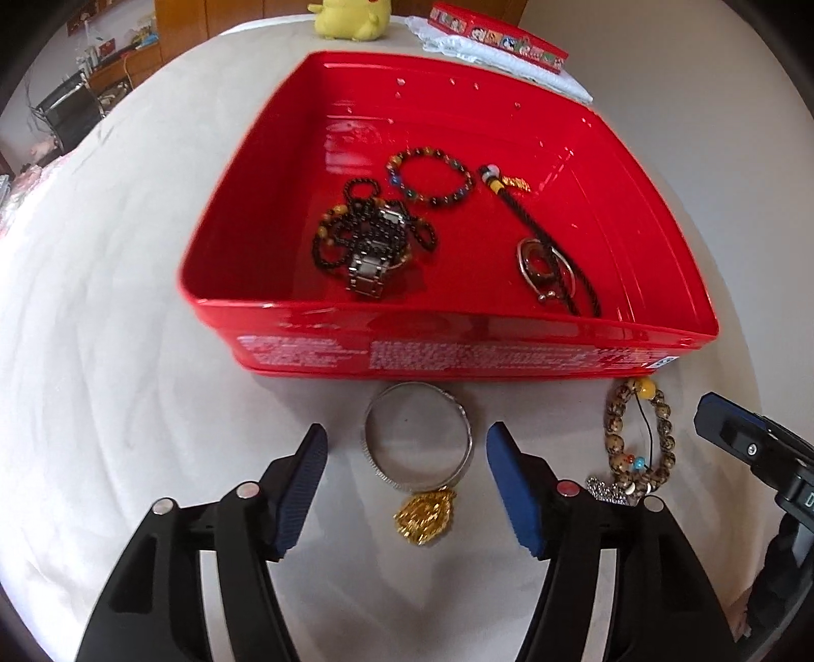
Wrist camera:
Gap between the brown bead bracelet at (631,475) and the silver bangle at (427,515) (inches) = 3.2
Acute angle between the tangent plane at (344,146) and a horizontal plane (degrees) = 1
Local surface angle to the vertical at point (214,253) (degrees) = 3
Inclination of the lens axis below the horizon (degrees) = 64
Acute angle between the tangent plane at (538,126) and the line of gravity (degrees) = 3
